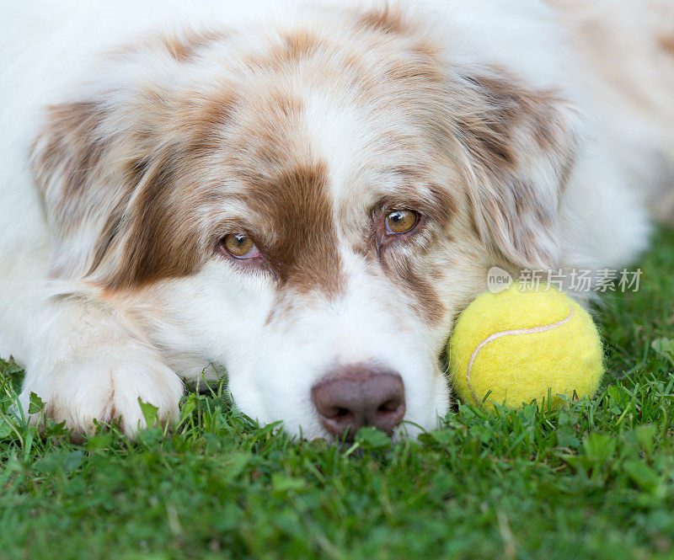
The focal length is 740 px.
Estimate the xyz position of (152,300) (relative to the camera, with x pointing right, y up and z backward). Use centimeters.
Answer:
(-65, -7, -260)

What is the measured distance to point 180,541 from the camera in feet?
4.89

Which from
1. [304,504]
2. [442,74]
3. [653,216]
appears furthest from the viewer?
[653,216]

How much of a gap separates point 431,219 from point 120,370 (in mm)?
1108

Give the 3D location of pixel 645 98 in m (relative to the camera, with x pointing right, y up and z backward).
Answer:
(1.94, 1.14, -4.63)

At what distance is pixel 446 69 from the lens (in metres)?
2.62

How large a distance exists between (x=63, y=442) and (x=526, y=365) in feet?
4.44

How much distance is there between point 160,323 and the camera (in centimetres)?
257

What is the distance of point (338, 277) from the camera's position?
7.38 feet

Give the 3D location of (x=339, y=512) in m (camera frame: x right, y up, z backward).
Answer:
(0.00, -0.50, -1.58)

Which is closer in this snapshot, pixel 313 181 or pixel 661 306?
pixel 313 181

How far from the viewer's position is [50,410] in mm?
2148

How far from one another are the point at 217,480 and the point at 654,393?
4.48 ft

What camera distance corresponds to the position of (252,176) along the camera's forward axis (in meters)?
2.30

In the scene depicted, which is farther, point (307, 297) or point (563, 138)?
point (563, 138)

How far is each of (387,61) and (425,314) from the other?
2.88 feet

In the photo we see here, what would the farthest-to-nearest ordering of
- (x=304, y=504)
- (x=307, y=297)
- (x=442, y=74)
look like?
(x=442, y=74) → (x=307, y=297) → (x=304, y=504)

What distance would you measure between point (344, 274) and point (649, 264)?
2419 mm

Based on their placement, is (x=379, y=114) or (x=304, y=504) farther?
(x=379, y=114)

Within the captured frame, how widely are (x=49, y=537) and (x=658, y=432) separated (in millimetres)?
1577

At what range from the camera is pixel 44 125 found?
8.55ft

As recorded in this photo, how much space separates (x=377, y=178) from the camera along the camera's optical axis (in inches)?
91.5

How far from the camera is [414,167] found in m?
2.42
